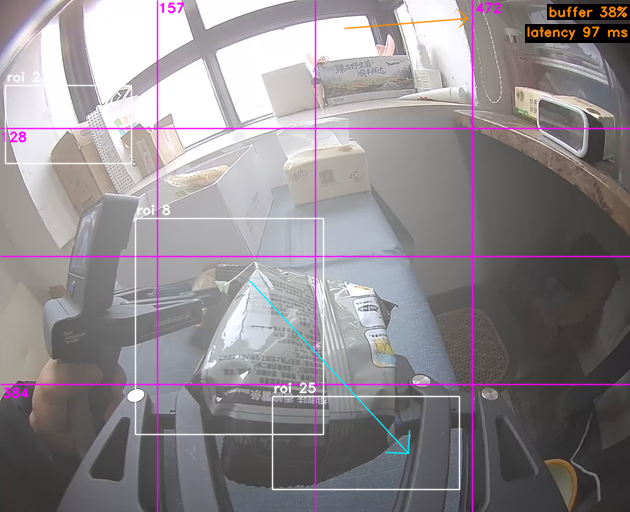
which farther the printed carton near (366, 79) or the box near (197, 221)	The printed carton
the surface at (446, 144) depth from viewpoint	17.1 inches
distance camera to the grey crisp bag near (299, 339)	3.2 inches
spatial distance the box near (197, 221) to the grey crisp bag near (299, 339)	9.7 inches
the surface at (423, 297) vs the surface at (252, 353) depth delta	5.6 inches
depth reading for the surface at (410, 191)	20.4 inches
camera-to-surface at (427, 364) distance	6.4 inches
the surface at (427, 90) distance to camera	18.6 inches
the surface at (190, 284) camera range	12.9 inches
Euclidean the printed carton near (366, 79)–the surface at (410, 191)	16.6 inches
